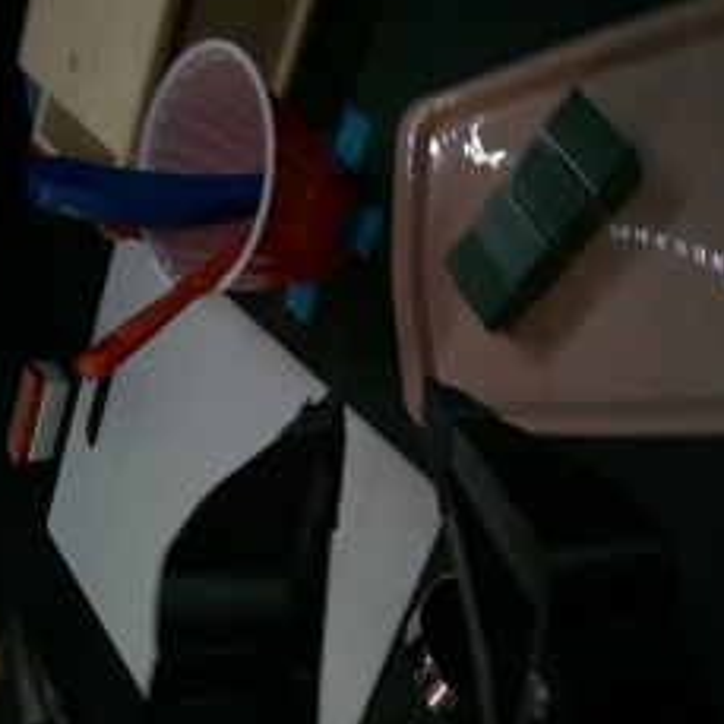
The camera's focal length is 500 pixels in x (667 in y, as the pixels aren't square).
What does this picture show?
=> A black gripper reaches over a dark surface with green blocks on a pinkish tray, a red cup holding blue and red handled items, and a flat white board.
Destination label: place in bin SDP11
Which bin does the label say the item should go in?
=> The item should go in bin SDP11.
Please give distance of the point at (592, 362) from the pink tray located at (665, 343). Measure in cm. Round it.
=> about 3 cm
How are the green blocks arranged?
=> Side by side in a row
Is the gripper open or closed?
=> The gripper is open, with a gap between its jaws.
